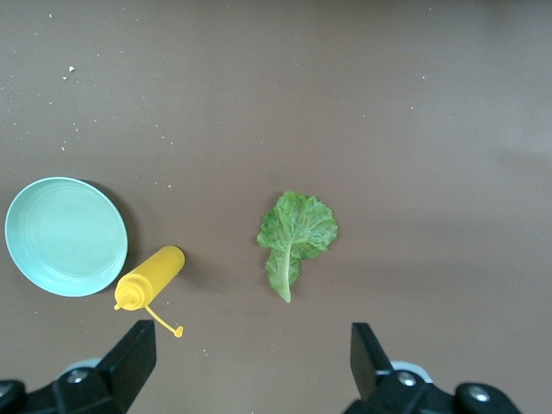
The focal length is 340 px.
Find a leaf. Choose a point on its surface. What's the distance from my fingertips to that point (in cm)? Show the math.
Where the fingertips would meet: at (256, 330), depth: about 16.4 cm
Leaf: at (299, 228), depth: about 52.2 cm
Ahead = object depth - fingertip depth = 52.2 - 16.4 = 35.8 cm
Right of the fingertips: about 4.4 cm
Down from the fingertips: about -2.9 cm
Total distance = sqrt(ahead^2 + right^2 + down^2) = sqrt(35.8^2 + 4.4^2 + (-2.9)^2) = 36.2 cm
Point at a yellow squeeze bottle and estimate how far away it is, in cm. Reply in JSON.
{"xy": [142, 284], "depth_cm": 41.3}
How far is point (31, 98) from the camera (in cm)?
51.3
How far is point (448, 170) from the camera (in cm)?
51.8
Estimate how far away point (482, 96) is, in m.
0.496
